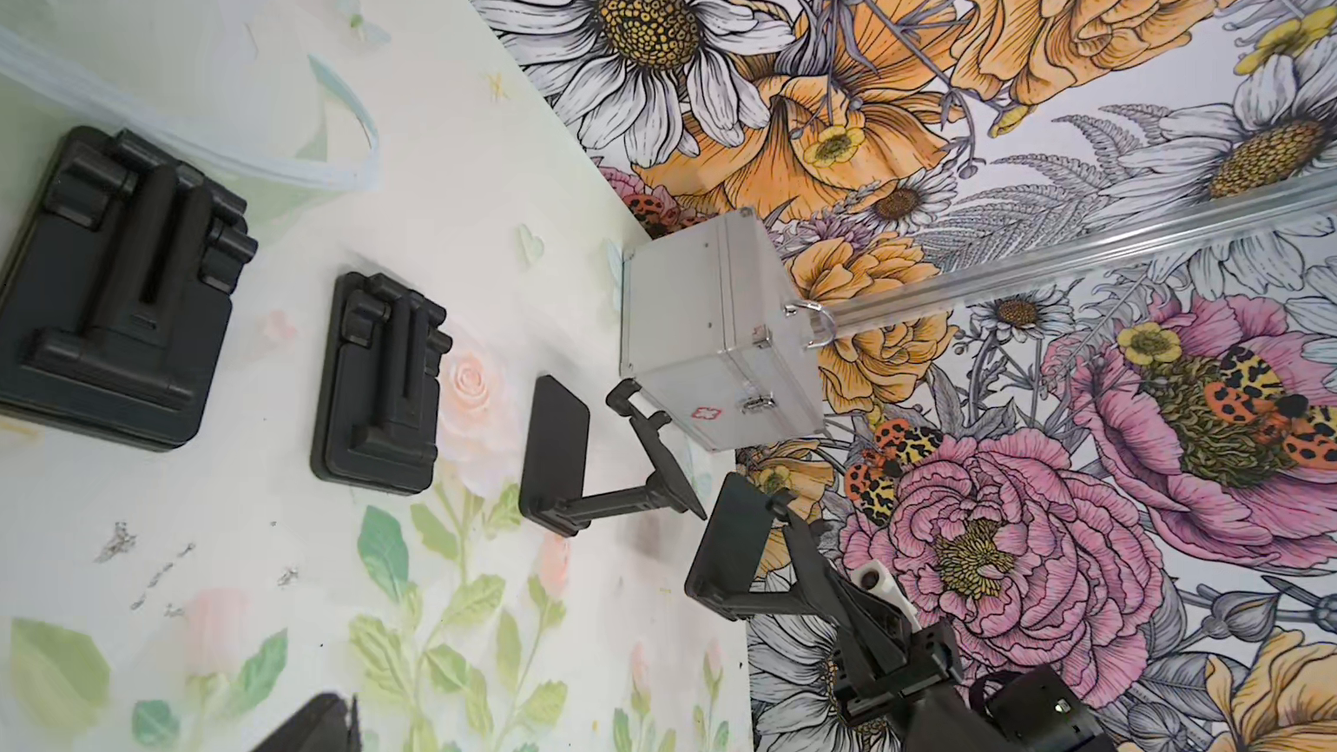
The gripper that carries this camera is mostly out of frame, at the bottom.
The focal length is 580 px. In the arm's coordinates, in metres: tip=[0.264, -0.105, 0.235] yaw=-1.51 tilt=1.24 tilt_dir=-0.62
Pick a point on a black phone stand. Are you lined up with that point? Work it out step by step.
Black phone stand: pixel (103, 325)
Where the gripper would land if lowered vertically: (45, 678)
Gap right in the image: about -0.021 m, after correcting for the viewing angle (in raw pixels, the point is right of the landing spot)
Gap up in the image: about 0.113 m
Image right, in the arm's axes = (cos(yaw), sin(yaw)) = (cos(-1.51), sin(-1.51)) = (0.061, -0.998)
Image up, in the arm's axes = (-sin(yaw), cos(yaw)) = (0.998, 0.061)
Move = gap right * image right + gap up * image up = -0.021 * (0.061, -0.998) + 0.113 * (0.998, 0.061) = (0.111, 0.028) m
New position = tip + move = (0.264, -0.105) + (0.111, 0.028) = (0.375, -0.077) m
Length of the move = sqrt(0.111^2 + 0.028^2) = 0.114 m
Lined up (within 0.02 m)? 0.114 >= 0.02, so no
